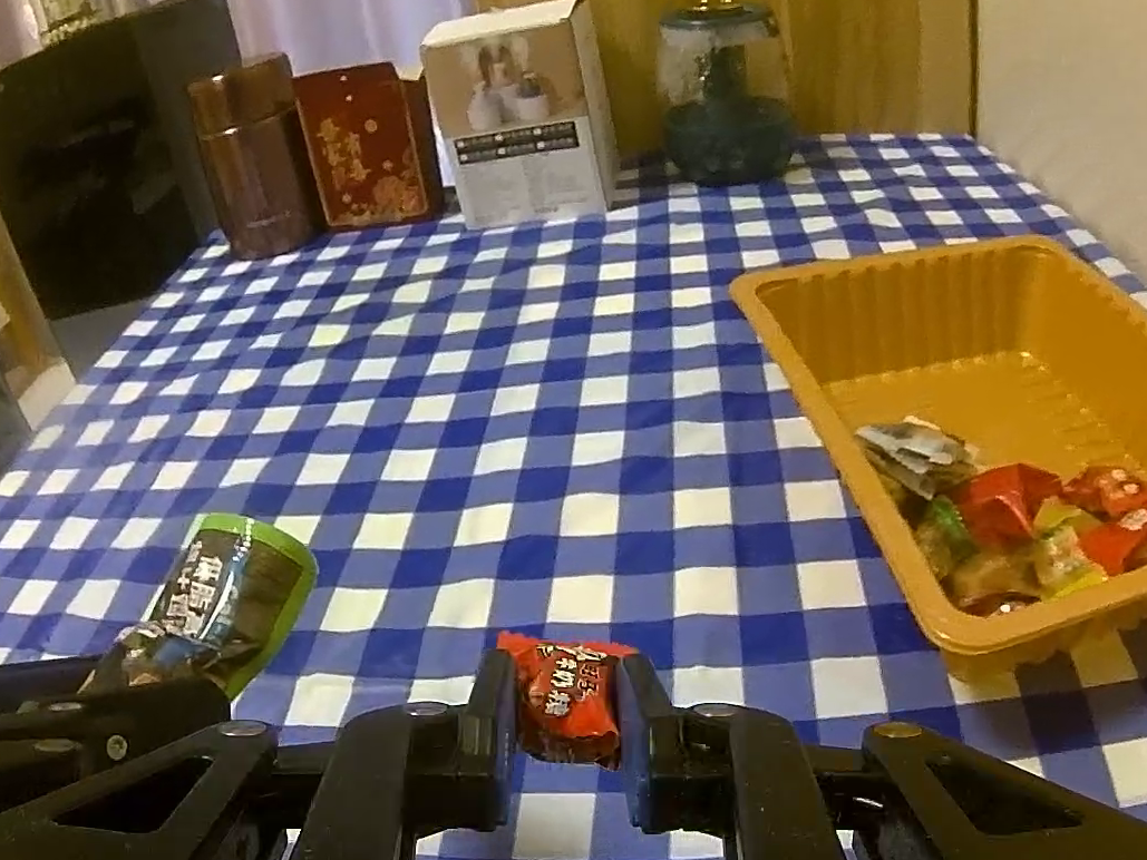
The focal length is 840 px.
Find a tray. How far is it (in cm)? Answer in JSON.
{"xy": [1024, 259], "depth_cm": 42.4}
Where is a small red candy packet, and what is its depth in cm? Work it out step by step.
Pixel: (563, 695)
Opposite edges: (553, 761), (565, 643)
Apparent span = √((565 - 553)² + (761 - 643)²) = 119 px
Physical span ≈ 1.9 cm
Depth = focal length · physical span / apparent span = 840 · 1.9 / 119 = 13.4 cm
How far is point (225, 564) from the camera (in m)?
0.19
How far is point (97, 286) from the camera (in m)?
0.99
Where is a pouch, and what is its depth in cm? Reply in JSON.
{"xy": [233, 593], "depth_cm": 18.7}
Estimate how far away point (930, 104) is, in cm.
74.4
